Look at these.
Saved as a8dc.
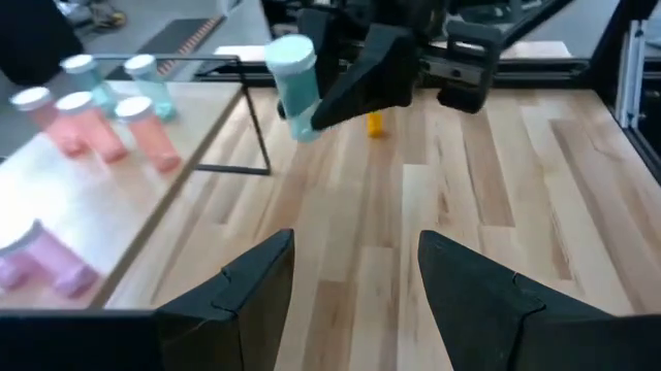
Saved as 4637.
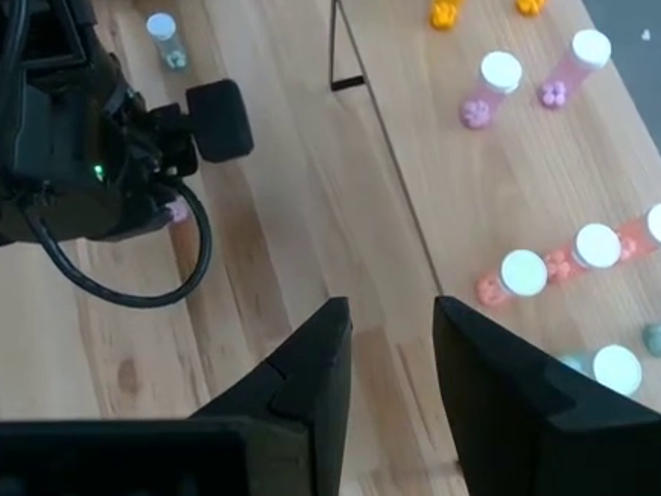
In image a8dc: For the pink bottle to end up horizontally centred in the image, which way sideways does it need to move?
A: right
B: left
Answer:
A
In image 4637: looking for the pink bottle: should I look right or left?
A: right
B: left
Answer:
A
